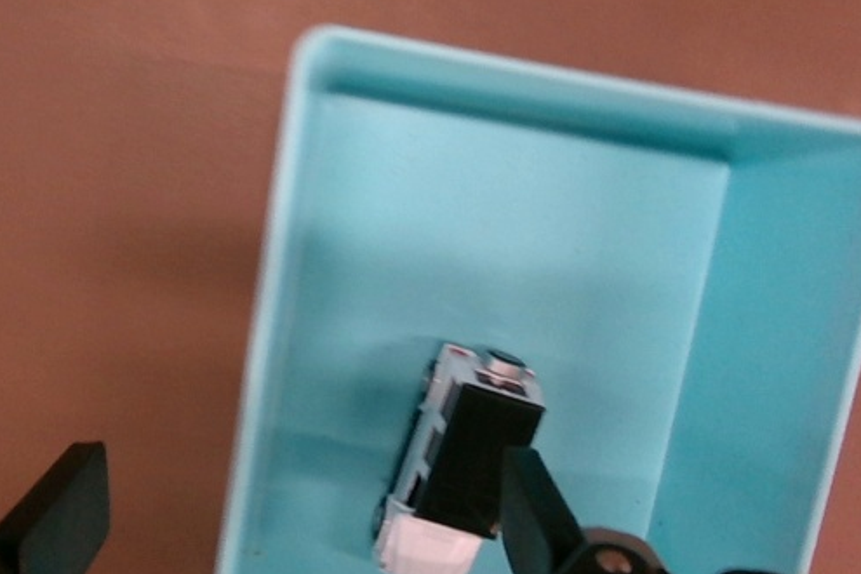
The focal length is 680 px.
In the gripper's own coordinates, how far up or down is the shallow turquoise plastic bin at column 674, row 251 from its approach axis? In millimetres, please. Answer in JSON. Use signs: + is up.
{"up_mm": 20}
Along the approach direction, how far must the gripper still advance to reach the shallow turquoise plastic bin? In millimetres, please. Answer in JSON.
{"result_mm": 200}
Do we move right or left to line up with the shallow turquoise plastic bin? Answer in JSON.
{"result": "right"}
